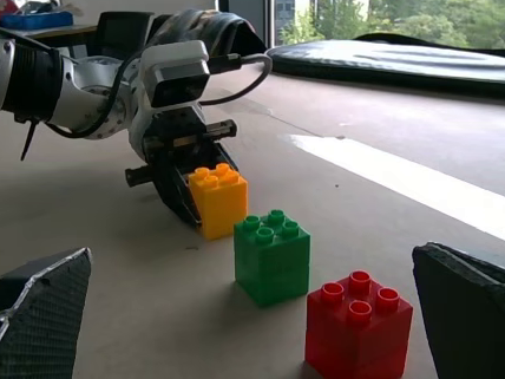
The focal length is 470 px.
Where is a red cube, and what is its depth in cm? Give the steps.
Pixel: (359, 333)
Edges: (305, 334), (409, 338)
Apparent span = sqrt((409 - 305)**2 + (338 - 334)**2) = 104 px
Actual span ~ 4.2 cm
Distance = focal length * actual span / apparent span = 470 * 4.2 / 104 = 19.0 cm
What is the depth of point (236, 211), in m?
0.313
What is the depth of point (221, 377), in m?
0.206
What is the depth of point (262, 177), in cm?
39.8
